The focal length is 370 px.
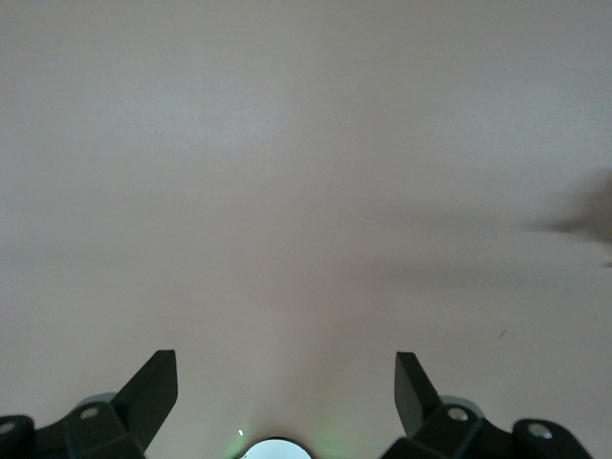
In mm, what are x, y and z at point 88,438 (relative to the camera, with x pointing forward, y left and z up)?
(95, 57, -53)

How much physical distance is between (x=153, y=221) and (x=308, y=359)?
0.368m

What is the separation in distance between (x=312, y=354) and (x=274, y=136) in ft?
1.277

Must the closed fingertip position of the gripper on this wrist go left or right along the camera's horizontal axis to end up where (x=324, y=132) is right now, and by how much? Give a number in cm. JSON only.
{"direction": "right", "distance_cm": 3.5}

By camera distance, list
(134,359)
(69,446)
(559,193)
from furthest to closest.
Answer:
(134,359)
(559,193)
(69,446)

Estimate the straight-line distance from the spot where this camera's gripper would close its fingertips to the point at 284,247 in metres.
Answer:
0.474

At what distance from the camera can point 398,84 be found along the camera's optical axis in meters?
0.573

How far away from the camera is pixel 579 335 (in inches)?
25.27

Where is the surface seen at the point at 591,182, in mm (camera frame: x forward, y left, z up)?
(588, -453, 82)

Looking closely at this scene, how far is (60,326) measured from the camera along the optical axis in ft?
2.256

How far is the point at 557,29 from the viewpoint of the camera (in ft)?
1.793

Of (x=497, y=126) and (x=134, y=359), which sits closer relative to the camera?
(x=497, y=126)

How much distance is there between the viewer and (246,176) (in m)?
0.614

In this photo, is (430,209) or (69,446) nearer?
(69,446)

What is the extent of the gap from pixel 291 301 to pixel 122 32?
1.689ft

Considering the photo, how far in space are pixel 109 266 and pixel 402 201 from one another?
52.4cm

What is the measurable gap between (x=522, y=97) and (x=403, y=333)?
0.430 meters

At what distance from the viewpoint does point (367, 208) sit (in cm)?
61.5

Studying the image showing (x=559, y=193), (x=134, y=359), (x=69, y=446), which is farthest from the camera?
(x=134, y=359)

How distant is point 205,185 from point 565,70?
1.937 ft

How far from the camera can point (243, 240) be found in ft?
2.089

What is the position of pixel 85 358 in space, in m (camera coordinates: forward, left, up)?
(0.699, 0.425, -0.237)

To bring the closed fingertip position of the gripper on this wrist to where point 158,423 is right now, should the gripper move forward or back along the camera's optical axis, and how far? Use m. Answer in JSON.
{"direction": "back", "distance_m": 0.032}

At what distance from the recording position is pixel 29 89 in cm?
60.1

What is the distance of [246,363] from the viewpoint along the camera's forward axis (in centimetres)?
68.5

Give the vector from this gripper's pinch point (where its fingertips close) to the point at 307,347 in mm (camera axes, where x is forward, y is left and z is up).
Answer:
(508, -7, -144)

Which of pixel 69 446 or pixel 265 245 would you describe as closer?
pixel 69 446
